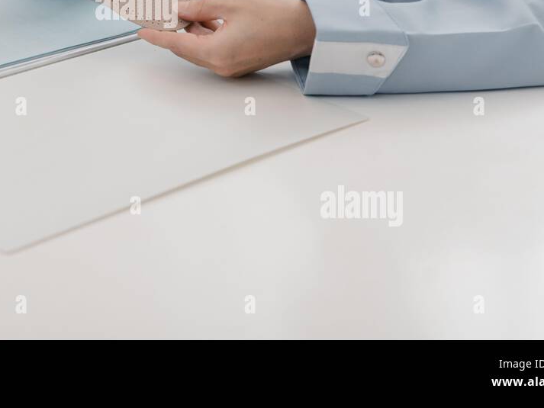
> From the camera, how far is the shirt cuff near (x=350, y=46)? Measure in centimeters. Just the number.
110.3
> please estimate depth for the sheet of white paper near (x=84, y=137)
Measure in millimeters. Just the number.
1051
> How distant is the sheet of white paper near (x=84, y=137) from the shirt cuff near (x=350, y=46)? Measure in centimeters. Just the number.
22.5
